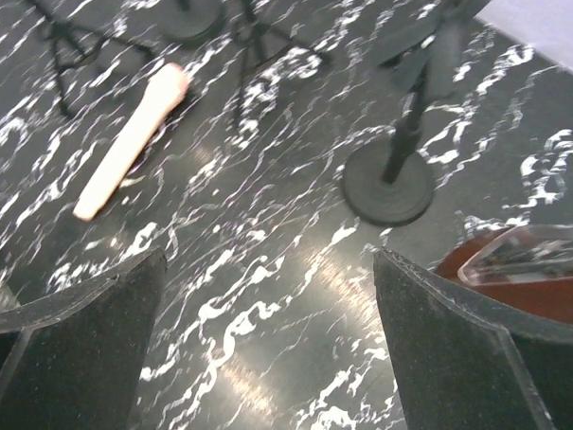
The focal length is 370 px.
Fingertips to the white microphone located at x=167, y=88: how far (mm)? ~407 mm
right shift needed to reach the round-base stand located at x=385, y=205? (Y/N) Y
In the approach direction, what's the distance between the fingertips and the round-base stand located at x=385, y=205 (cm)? ~19.8 cm
